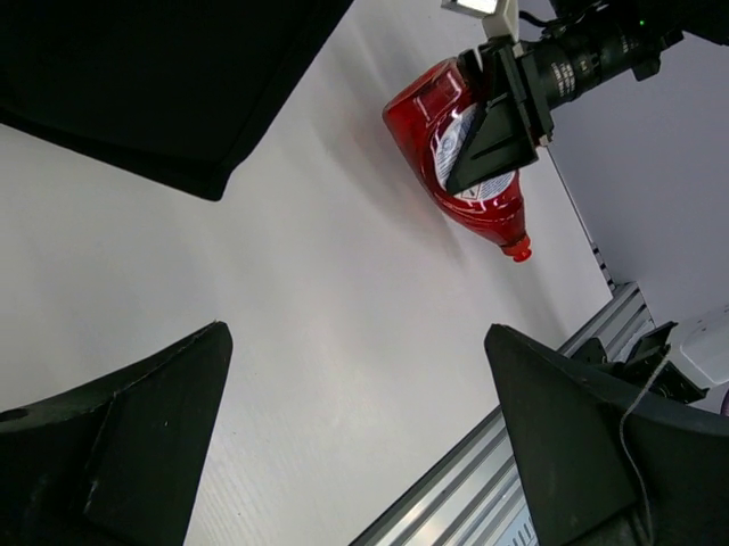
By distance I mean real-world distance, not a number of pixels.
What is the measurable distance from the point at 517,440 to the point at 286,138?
36.2 cm

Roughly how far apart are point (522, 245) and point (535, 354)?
1.186 feet

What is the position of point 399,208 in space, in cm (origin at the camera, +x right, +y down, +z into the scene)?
(3.5, -7.4, 47.9)

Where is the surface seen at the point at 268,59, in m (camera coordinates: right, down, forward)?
(-0.053, -0.118, 0.239)

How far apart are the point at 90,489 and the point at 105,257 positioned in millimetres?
268

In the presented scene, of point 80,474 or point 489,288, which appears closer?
point 80,474

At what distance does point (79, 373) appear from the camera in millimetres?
274

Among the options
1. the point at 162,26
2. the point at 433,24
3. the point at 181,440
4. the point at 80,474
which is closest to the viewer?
the point at 80,474

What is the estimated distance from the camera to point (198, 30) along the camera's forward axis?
0.714 ft

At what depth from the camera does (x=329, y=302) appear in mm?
396

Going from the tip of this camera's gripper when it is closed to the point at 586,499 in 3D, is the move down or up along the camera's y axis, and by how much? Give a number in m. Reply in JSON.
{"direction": "down", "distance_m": 0.024}

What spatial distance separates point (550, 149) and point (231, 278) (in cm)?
67.1

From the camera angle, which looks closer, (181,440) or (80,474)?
(80,474)

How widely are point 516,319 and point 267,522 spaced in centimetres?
36.8

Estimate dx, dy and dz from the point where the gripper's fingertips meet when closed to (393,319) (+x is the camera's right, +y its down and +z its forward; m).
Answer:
(0.029, 0.022, 0.285)

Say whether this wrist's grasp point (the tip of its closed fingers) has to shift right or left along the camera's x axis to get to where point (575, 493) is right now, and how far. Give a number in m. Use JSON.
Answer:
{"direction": "right", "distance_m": 0.044}

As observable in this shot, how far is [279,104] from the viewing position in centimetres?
27.8

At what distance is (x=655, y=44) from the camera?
0.354m

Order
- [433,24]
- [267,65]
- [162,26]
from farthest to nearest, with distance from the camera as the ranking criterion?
[433,24], [267,65], [162,26]

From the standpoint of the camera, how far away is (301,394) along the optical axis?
35.7cm

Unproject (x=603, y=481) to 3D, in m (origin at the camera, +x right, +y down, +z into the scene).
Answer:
(0.043, 0.037, 0.079)

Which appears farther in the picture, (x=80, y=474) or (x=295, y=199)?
(x=295, y=199)

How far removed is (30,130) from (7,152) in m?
0.020

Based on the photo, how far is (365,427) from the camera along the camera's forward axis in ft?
1.259

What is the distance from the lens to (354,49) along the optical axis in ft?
1.662

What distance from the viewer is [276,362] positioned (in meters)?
0.352

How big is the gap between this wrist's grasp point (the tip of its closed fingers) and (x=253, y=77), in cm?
17.9
